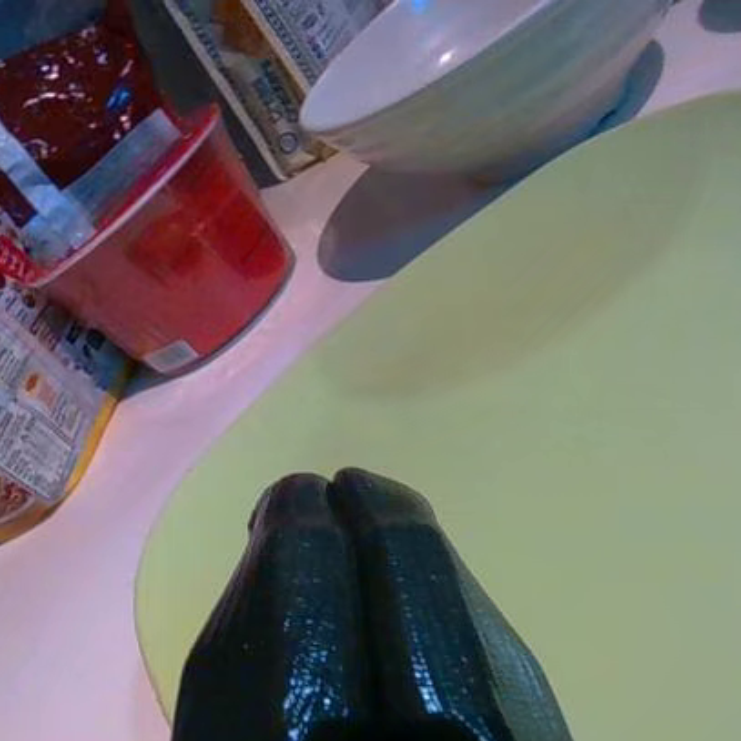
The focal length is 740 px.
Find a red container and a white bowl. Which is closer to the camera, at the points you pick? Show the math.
Red container: at (193, 259), depth ≈ 35.9 cm
White bowl: at (481, 90), depth ≈ 24.4 cm
Compare the depths: 24.4 < 35.9
Closer to the camera: white bowl
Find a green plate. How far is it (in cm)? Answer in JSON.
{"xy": [558, 332], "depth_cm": 21.8}
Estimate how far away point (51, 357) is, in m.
0.403
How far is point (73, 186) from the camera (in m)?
0.441
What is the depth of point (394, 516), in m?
0.078
